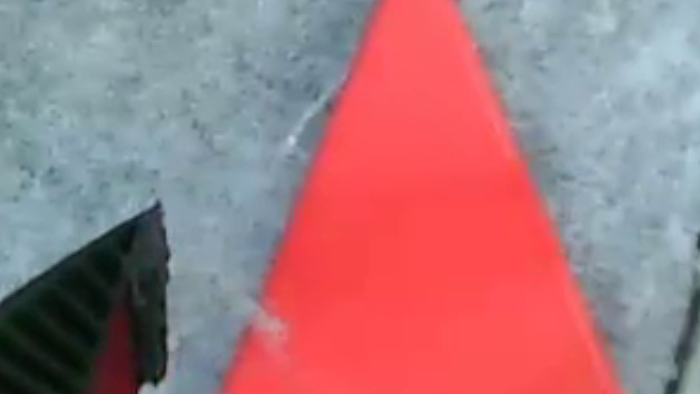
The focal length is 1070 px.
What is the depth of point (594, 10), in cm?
13.1
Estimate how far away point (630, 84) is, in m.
0.133
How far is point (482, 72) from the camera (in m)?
0.131
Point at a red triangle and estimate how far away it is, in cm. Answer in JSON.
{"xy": [425, 352], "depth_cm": 14.0}
